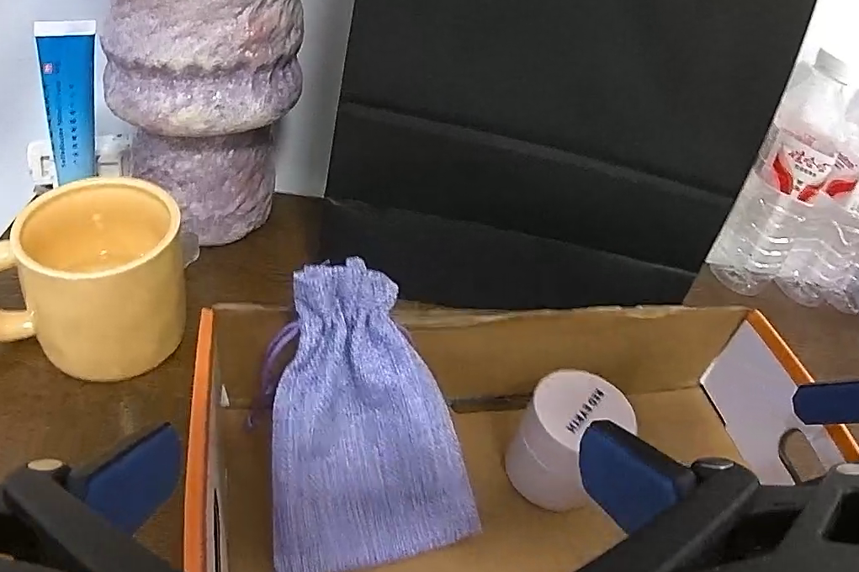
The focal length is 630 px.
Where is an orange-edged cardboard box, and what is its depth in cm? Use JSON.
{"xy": [707, 381], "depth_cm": 38.4}
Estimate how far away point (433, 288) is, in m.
0.415
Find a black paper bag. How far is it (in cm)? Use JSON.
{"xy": [585, 8], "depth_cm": 29.9}
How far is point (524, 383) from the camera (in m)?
0.351
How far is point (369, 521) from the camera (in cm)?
26.2
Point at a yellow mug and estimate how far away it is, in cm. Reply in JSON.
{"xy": [94, 251], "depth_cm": 35.1}
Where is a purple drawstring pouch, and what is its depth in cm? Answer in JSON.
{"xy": [370, 484], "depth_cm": 26.4}
